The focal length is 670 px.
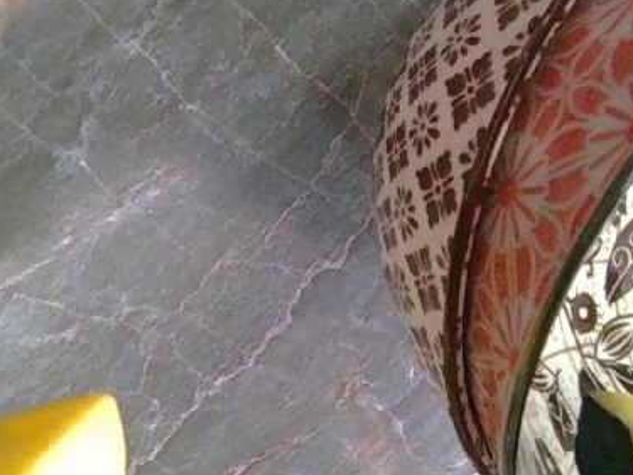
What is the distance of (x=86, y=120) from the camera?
11.1 cm

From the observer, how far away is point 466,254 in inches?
2.90

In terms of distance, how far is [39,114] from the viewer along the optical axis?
0.108 m

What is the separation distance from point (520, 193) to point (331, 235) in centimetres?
8.1

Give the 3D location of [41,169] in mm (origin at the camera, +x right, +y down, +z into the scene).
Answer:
(-46, -11, 112)

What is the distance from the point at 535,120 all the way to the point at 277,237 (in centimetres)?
8.0

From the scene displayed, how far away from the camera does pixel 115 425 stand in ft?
0.319

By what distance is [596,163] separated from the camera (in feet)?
0.197

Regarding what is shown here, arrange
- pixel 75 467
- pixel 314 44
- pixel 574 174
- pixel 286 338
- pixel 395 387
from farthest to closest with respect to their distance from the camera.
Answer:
pixel 395 387 → pixel 286 338 → pixel 314 44 → pixel 75 467 → pixel 574 174

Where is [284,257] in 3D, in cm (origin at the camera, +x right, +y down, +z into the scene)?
(-0.7, 0.4, 14.4)

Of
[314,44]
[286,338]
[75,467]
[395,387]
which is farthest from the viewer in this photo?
[395,387]

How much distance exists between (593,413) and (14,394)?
0.102 meters

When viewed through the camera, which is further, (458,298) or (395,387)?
(395,387)

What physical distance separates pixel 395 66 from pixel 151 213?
5.7cm

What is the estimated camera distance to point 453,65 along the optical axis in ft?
0.267

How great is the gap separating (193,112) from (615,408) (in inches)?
3.24

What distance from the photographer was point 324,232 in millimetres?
146

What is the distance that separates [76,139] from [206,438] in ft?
0.255

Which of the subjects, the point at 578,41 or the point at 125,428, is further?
the point at 125,428

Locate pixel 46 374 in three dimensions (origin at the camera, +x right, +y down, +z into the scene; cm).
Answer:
(-5.1, 2.6, 12.9)

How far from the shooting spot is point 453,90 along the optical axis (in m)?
0.079

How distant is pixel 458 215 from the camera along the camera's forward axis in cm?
7.4

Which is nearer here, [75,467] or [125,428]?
[75,467]
